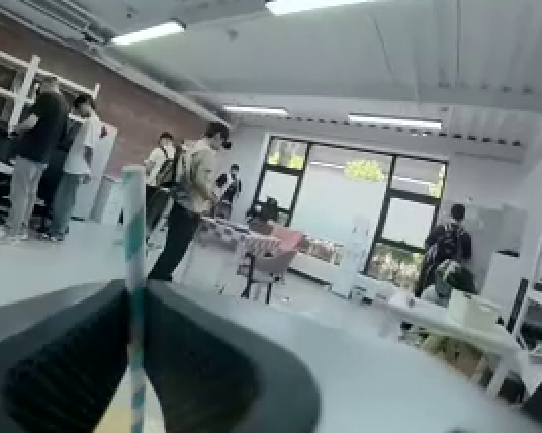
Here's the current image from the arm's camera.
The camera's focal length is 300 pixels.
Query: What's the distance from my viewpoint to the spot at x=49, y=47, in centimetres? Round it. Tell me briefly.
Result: The depth of the spot at x=49, y=47 is 312 cm.
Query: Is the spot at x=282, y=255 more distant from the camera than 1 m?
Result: yes
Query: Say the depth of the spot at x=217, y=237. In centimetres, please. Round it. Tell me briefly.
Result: From the viewpoint of this photo, the spot at x=217, y=237 is 311 cm away.
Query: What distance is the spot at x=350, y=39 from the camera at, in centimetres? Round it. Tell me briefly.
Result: The spot at x=350, y=39 sits 313 cm from the camera.
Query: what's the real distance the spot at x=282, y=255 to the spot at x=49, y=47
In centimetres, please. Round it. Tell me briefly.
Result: Between the spot at x=282, y=255 and the spot at x=49, y=47, the distance is 420 cm.
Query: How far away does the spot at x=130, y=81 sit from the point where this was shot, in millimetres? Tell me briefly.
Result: The camera is separated from the spot at x=130, y=81 by 4486 mm.
